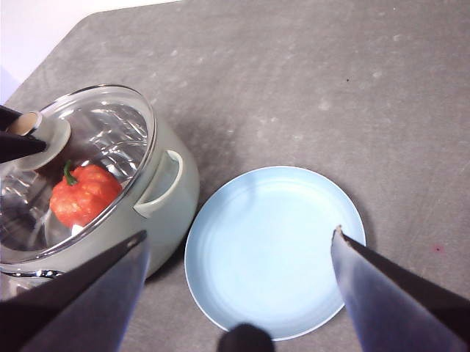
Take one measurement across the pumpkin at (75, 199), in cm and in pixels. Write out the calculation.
Real size ~ 7.4 cm
Edges: (59, 219), (101, 168)
Size in pixels = sqrt((101 - 59)**2 + (219 - 168)**2) = 66 px
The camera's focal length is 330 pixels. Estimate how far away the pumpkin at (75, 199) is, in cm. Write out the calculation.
Distance = focal length * real size / size in pixels = 330 * 7.4 / 66 = 37.0 cm
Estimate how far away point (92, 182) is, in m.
0.385
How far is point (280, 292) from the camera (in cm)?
34.8
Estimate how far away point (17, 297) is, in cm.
7.3
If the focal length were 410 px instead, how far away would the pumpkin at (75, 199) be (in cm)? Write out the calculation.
Distance = focal length * real size / size in pixels = 410 * 7.4 / 66 = 46.0 cm
